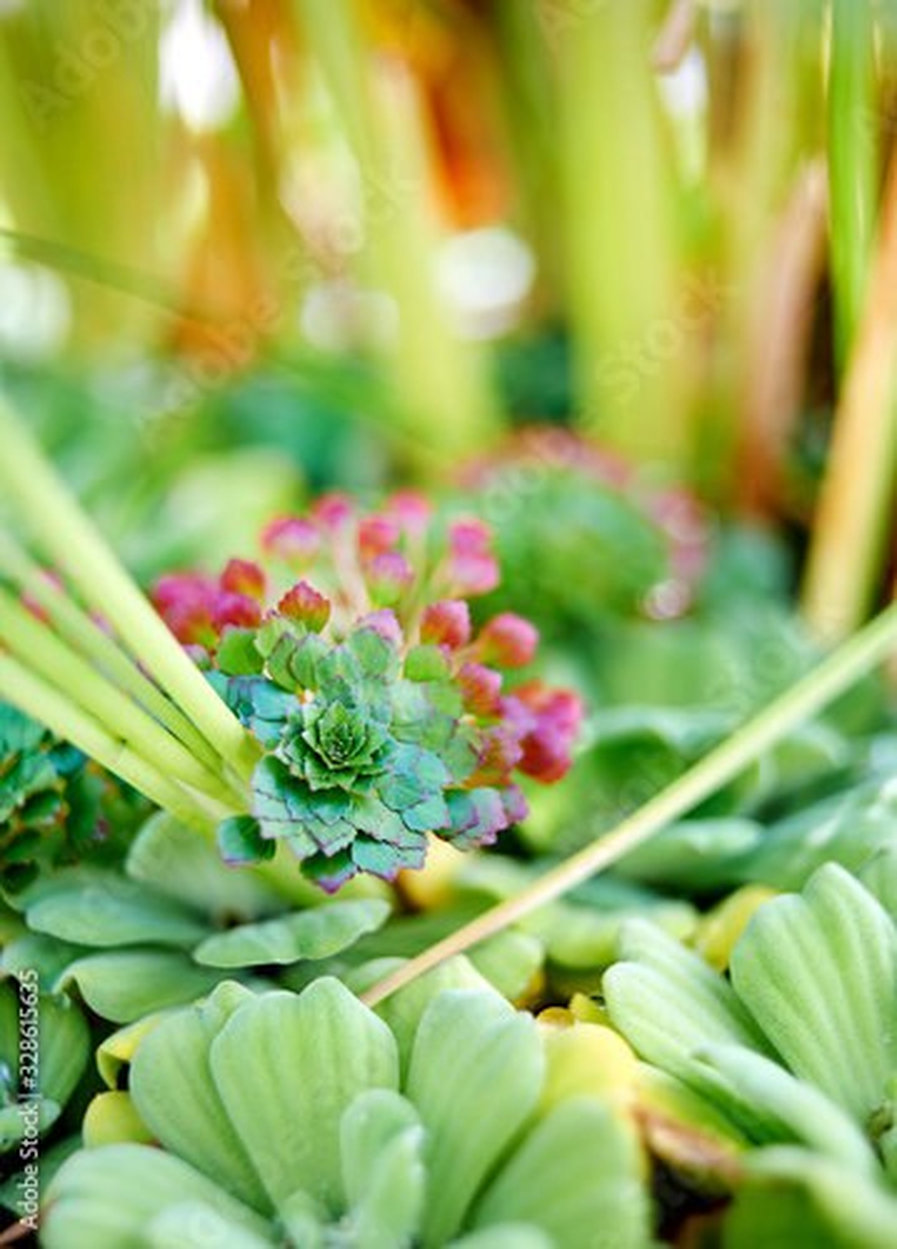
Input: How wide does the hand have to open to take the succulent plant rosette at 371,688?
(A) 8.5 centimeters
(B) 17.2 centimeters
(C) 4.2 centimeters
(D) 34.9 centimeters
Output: (A)
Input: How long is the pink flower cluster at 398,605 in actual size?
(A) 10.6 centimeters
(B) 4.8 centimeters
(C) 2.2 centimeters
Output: (A)
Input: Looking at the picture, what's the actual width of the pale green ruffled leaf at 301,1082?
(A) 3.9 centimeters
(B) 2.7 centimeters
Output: (A)
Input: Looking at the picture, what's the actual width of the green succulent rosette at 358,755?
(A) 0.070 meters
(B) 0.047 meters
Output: (A)
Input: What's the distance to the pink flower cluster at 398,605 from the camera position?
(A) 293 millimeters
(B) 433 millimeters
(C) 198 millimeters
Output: (B)
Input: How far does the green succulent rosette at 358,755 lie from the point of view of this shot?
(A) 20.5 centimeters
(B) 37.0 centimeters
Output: (B)
